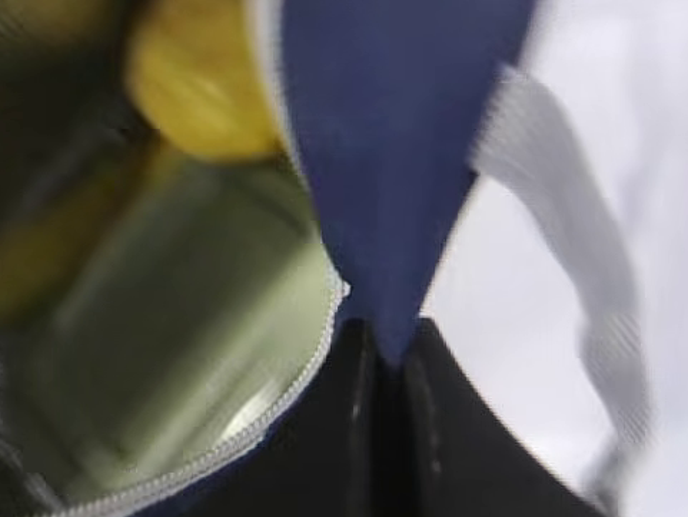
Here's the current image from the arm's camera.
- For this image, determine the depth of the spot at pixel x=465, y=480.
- Close to 73 mm.
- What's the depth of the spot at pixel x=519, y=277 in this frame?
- Roughly 330 mm from the viewpoint.
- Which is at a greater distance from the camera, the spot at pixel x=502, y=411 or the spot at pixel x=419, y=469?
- The spot at pixel x=502, y=411 is further away.
